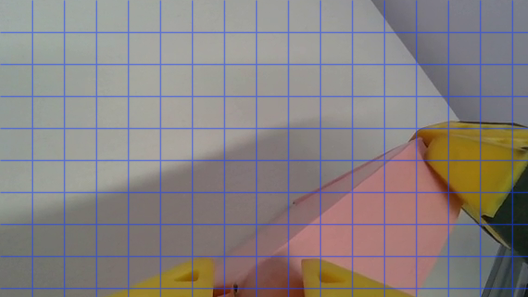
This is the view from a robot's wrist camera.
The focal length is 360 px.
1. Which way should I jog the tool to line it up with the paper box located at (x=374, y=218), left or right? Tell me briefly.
Right, no doubt.
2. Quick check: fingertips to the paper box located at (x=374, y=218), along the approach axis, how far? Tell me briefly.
It's 2.7cm.
